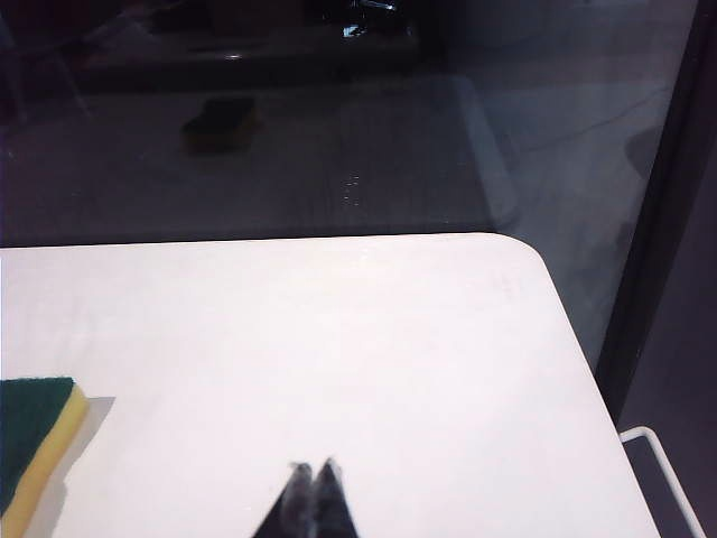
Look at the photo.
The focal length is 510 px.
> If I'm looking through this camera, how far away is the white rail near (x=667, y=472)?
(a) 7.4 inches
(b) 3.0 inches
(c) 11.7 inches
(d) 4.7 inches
(c) 11.7 inches
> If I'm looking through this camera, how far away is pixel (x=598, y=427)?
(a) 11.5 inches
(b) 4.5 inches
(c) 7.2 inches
(a) 11.5 inches
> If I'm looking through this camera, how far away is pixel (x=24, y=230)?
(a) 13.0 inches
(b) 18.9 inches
(b) 18.9 inches
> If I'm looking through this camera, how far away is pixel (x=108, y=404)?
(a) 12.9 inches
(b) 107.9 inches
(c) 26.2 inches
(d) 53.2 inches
(a) 12.9 inches
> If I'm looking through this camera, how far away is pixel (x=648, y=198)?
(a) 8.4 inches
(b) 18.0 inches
(b) 18.0 inches
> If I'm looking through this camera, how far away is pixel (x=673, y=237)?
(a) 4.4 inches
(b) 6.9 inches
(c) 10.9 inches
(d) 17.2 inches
(d) 17.2 inches
